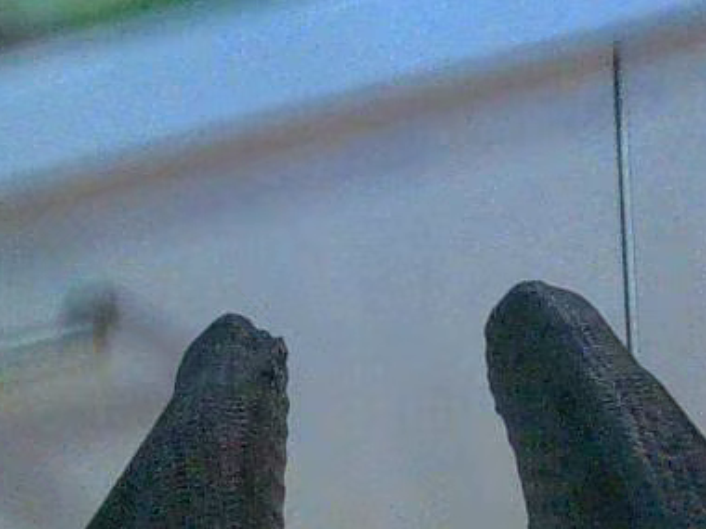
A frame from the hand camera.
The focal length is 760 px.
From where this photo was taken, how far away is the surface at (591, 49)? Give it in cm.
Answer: 24.8 cm from the camera.
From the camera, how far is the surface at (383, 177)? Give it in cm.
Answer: It's roughly 26.6 cm from the lens.
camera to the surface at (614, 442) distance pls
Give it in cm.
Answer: 6.7 cm or so.
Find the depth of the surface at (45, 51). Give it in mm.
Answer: It's about 239 mm away.
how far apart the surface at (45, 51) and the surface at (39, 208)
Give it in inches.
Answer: Close to 2.0 in.
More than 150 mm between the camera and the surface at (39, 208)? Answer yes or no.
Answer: yes
